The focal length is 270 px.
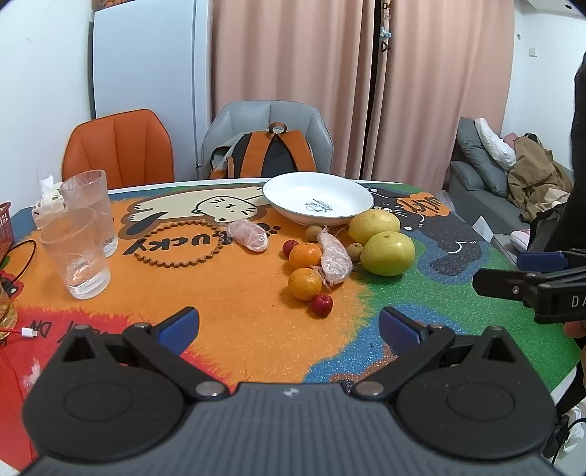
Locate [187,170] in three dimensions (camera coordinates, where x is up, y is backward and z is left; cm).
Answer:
(34.0, -117.2, 47.5)

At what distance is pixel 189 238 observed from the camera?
425 mm

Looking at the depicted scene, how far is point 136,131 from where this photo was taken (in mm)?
939

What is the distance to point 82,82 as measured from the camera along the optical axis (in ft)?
2.536

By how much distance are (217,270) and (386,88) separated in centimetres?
174.1

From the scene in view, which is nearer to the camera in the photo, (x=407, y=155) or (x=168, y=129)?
(x=168, y=129)

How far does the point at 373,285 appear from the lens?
357 mm

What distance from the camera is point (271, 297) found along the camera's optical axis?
0.329m

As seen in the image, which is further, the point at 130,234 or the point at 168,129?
the point at 168,129

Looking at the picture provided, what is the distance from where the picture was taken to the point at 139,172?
99.6 centimetres

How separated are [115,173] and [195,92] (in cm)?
48.8

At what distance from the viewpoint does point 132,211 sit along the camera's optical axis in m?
0.499

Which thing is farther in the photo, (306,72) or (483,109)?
(483,109)

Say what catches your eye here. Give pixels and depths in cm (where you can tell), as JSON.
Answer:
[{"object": "white plate", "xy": [278, 193]}, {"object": "orange chair", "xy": [117, 146], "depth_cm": 92.6}, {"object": "backpack", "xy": [271, 154], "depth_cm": 88.4}]

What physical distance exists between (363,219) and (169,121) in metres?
1.035

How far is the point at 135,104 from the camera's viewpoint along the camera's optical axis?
0.949 m

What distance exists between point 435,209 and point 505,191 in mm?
1739

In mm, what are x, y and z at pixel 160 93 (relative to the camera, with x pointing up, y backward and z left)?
(655, -958, 561)
